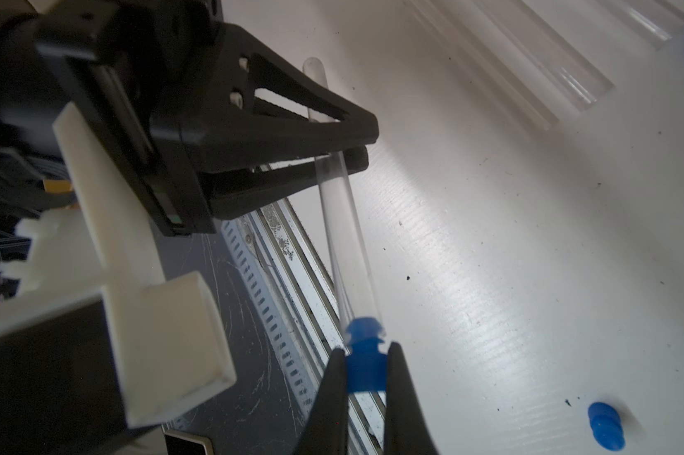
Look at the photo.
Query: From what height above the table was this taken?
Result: It's 0.215 m up.
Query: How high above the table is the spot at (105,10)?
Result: It's 0.182 m up.
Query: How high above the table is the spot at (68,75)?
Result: It's 0.191 m up.
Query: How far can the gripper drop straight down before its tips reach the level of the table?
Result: The drop is 0.140 m.
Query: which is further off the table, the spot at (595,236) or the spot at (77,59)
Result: It's the spot at (77,59).
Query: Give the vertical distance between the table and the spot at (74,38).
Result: Its height is 0.190 m.
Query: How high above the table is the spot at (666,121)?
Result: It's 0.000 m up.
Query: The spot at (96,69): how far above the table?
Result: Its height is 0.186 m.
